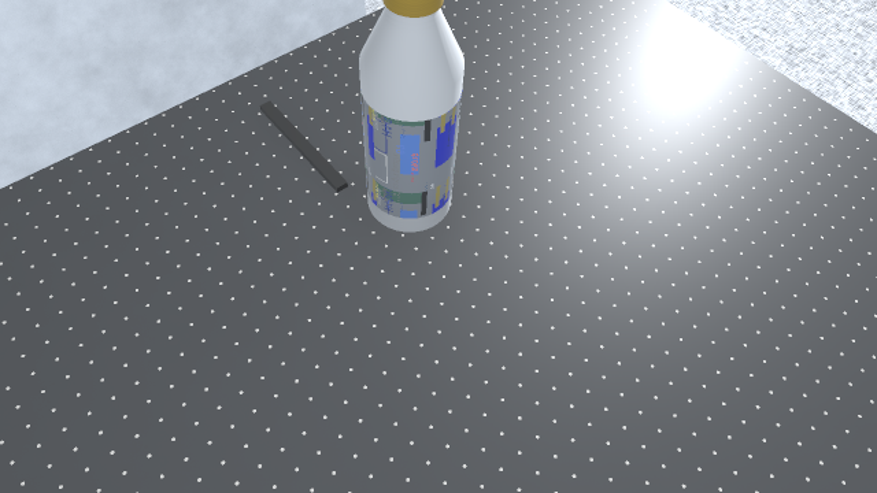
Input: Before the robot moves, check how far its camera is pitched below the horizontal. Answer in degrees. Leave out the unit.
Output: 56
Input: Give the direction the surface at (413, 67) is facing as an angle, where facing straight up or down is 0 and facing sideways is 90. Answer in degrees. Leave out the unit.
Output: 66
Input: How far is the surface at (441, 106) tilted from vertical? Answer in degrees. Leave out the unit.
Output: 0
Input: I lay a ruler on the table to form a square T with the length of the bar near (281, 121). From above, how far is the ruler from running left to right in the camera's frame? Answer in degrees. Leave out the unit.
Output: 44
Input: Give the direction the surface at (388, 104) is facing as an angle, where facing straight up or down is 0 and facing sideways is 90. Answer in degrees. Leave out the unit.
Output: 90
